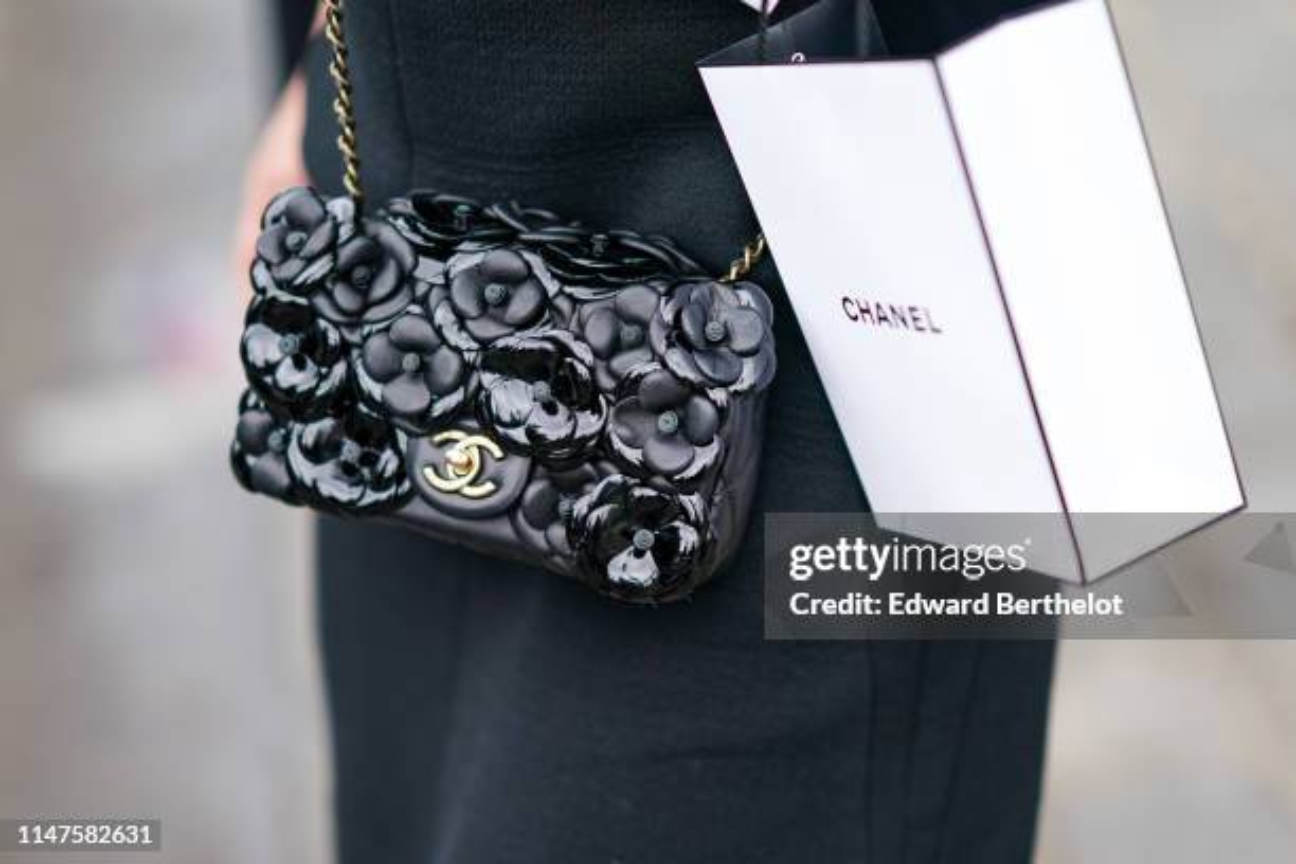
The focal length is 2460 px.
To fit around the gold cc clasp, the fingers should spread 0.03 metres.
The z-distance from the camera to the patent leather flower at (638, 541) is 0.93 metres.
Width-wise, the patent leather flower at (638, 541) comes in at 0.05 metres.
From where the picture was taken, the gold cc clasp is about 0.96 metres away.
